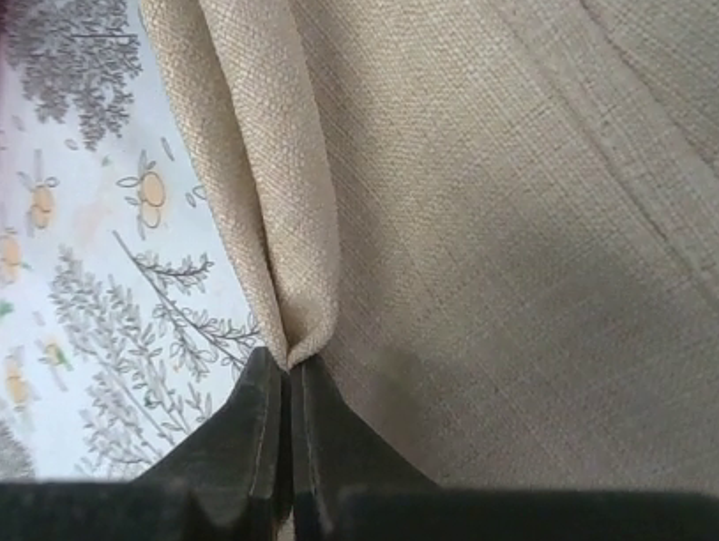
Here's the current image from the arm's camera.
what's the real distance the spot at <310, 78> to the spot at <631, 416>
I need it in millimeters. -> Around 91mm.
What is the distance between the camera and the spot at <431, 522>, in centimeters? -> Around 3.4cm.
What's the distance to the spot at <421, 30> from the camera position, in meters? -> Around 0.133m.
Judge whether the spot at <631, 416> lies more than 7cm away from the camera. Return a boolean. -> True
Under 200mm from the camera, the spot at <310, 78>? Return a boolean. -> True
